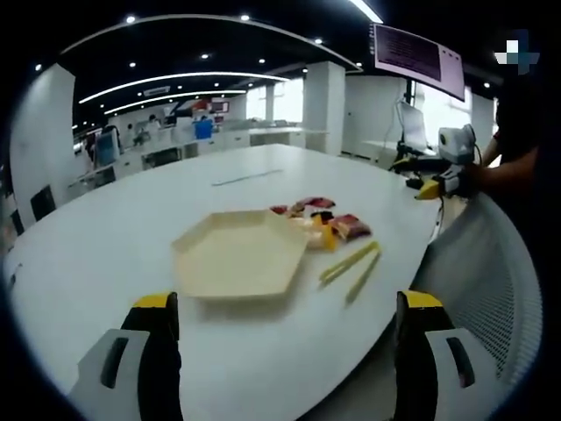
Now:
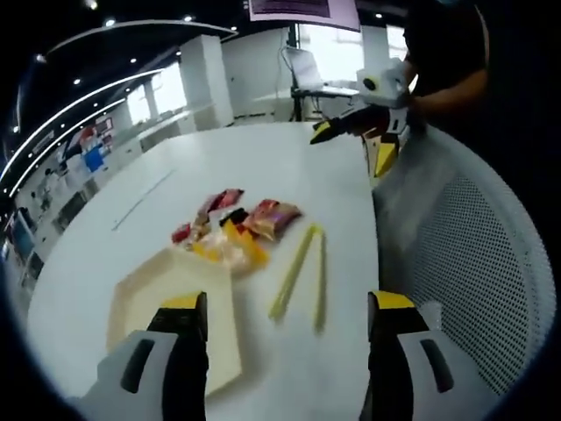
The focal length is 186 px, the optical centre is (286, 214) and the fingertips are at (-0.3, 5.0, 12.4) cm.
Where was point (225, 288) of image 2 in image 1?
[298, 249]
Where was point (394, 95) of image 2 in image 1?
[457, 152]
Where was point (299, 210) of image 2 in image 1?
[370, 230]
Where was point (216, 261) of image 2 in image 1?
[301, 230]
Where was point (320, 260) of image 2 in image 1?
[370, 264]
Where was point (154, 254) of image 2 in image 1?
[251, 210]
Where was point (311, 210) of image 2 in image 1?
[378, 234]
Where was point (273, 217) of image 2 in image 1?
[350, 225]
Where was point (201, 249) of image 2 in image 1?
[290, 223]
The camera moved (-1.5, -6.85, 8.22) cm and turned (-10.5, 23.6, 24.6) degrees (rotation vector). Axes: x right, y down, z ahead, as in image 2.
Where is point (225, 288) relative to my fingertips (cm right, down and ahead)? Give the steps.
Match in image 1: (298, 249)
Lens distortion: too large to triangulate
Depth by eye: about 19.4 cm
Right of the camera: about -7.1 cm
Down from the camera: about 8.5 cm
Offset = (right, down, depth) - fingertips = (-7.1, 8.5, 19.4) - (-0.3, 5.0, 12.4) = (-6.8, 3.5, 7.0) cm
Would closing now pinch that exact spot? no
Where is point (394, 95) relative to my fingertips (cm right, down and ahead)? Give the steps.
Match in image 1: (457, 152)
Lens distortion: too large to triangulate
Depth by eye: about 17.7 cm
Right of the camera: about 14.3 cm
Down from the camera: about -15.7 cm
Offset = (right, down, depth) - fingertips = (14.3, -15.7, 17.7) - (-0.3, 5.0, 12.4) = (14.6, -20.7, 5.3) cm
Would closing now pinch that exact spot? no
